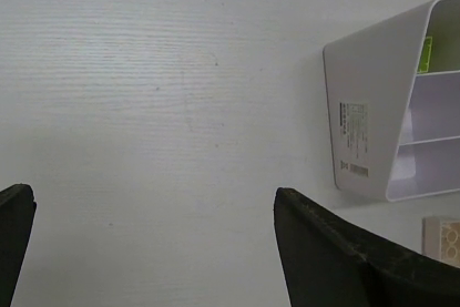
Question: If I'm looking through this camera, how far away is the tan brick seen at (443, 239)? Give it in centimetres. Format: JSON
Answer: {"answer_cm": 42.3}

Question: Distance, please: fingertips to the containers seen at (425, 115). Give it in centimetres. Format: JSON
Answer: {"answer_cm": 35.9}

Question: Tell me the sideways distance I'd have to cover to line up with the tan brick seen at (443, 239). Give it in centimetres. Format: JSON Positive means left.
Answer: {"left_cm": -27.7}

